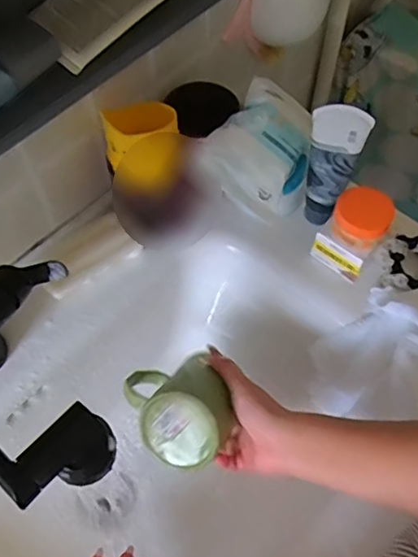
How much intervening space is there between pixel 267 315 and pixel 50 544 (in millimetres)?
331

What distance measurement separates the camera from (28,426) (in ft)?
1.992

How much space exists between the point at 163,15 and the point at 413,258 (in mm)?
374

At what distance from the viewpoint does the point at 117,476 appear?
0.664m

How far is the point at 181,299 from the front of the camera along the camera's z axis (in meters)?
0.705

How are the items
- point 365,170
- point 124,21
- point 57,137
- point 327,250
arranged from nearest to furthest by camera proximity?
1. point 124,21
2. point 57,137
3. point 327,250
4. point 365,170

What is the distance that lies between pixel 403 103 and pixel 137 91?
47.9 cm

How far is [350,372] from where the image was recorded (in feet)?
1.967

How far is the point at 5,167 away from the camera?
1.809 feet

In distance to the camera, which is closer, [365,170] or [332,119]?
[332,119]

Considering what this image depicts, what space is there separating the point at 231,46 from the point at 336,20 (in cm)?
22.8

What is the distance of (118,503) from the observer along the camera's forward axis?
651 millimetres

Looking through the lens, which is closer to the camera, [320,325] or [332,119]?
[332,119]

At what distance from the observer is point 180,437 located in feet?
1.836

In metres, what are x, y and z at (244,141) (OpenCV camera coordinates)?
(0.037, -0.145, 0.599)

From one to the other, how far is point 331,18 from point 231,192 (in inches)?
16.57

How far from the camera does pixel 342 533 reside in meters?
0.530

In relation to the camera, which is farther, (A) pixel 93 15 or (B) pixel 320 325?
(B) pixel 320 325

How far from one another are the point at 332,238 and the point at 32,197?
1.059ft

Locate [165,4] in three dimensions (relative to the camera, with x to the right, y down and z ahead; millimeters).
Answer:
(-36, -228, 467)

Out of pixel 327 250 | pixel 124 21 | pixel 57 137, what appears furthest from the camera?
pixel 327 250

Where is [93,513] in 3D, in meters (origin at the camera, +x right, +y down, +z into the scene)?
(-0.128, 0.260, 0.642)

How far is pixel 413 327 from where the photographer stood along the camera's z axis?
0.555 meters
